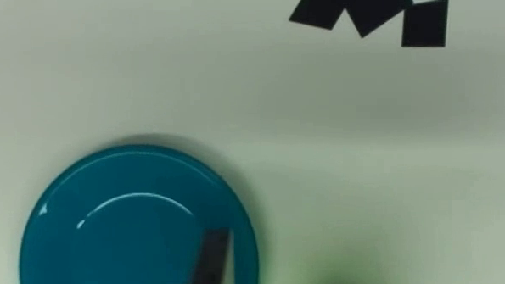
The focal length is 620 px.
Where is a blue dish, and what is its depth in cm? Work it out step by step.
Position in the image: (126, 209)
Edge pixels: (23, 238), (254, 234)
Size in the image = sqrt((254 - 23)^2 + (238 - 234)^2) = 231 px
True size: about 9.6 cm
Distance = focal length * true size / size in the image = 620 * 9.6 / 231 = 25.8 cm
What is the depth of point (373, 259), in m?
0.25
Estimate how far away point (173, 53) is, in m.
0.26
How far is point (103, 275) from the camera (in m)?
0.26
